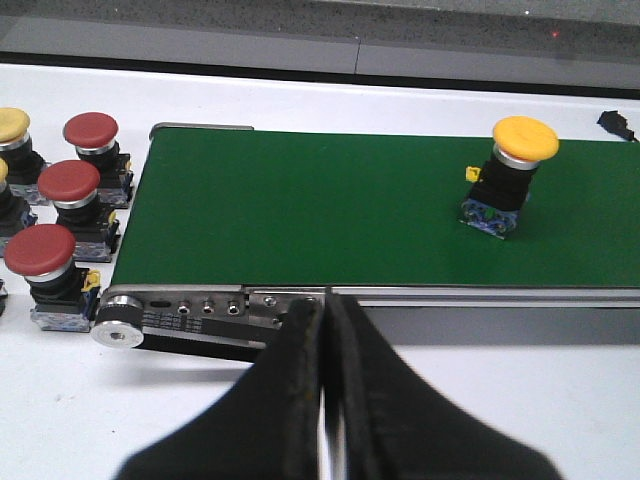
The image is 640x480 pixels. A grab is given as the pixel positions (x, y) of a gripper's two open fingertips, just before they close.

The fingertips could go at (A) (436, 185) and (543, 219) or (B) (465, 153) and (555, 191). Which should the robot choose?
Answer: B

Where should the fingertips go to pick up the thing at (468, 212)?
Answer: [[464, 153], [557, 189]]

